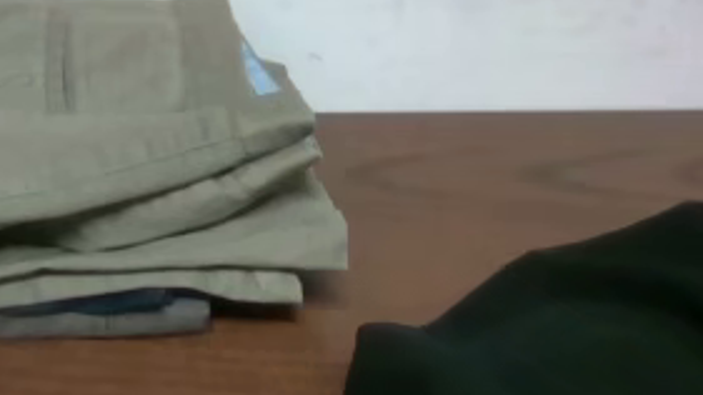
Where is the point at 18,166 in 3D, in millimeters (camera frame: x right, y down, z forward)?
(-150, -15, 348)

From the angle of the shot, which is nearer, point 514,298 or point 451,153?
point 514,298

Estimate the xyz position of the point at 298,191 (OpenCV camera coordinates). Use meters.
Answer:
(-0.028, -0.003, 0.407)

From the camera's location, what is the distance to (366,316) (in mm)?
409

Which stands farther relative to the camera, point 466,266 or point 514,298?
point 466,266

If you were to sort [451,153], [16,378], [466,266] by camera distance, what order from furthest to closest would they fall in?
[451,153]
[466,266]
[16,378]

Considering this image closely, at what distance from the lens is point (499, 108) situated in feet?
2.110

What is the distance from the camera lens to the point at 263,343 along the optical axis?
15.09 inches

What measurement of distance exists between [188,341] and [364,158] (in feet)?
0.724

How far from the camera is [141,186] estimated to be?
0.363 m

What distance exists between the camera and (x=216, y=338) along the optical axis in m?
0.384

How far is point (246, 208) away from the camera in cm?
39.2

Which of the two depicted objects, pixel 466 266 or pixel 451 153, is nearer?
pixel 466 266

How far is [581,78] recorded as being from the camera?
638 millimetres

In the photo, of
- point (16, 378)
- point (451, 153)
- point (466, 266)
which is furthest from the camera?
point (451, 153)

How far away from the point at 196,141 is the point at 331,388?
0.129m

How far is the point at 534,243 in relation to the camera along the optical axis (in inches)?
18.85

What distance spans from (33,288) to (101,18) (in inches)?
8.14

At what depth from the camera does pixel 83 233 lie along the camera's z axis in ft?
1.192

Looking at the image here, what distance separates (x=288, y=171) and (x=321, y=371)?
0.311 ft

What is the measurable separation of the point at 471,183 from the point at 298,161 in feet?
0.578

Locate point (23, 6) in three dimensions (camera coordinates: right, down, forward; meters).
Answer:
(-0.204, -0.121, 0.485)

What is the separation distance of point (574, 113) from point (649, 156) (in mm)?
76
